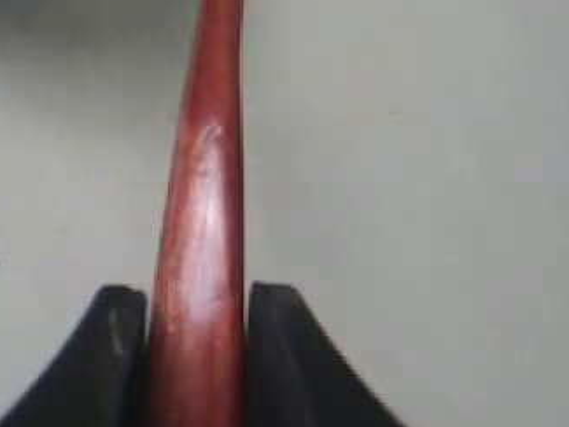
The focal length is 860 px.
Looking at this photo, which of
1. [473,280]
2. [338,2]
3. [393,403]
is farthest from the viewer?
[473,280]

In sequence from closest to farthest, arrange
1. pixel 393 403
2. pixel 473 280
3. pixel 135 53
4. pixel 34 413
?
pixel 34 413 < pixel 135 53 < pixel 393 403 < pixel 473 280

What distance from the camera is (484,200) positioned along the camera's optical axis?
1.425ft

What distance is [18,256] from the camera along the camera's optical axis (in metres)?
0.275

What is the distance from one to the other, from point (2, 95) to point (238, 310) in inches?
7.37

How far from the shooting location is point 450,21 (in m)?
0.413

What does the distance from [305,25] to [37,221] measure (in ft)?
0.462

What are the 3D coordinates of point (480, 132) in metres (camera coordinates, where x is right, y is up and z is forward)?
(0.095, 0.040, 0.431)

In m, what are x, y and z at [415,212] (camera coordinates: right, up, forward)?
(0.059, 0.001, 0.402)

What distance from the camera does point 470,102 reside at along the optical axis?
42.5cm

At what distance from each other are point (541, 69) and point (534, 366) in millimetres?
153

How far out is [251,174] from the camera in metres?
0.337

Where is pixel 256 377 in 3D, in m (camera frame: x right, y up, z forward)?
(-0.003, -0.019, 0.102)

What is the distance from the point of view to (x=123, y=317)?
10.4 cm

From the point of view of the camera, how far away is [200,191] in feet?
0.361

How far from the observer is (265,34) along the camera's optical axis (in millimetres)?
338

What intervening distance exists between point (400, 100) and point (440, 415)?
14.7 centimetres

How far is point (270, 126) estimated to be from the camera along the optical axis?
0.342 m

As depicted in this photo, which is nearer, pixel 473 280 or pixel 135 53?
pixel 135 53

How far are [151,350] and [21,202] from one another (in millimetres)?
184

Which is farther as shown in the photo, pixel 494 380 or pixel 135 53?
pixel 494 380

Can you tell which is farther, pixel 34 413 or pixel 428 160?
pixel 428 160
